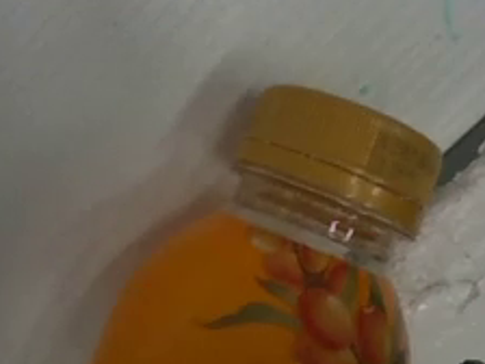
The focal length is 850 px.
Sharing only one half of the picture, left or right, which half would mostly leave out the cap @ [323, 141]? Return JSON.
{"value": "left"}
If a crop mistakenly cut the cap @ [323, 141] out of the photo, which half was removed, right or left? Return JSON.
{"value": "right"}
